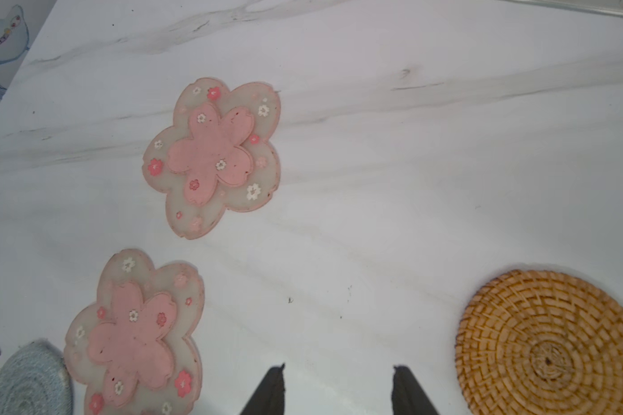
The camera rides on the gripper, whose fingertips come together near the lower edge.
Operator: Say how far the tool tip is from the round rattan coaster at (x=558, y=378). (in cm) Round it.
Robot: 16 cm.
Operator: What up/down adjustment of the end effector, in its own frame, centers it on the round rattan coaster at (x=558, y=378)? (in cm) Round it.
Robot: 7 cm down.
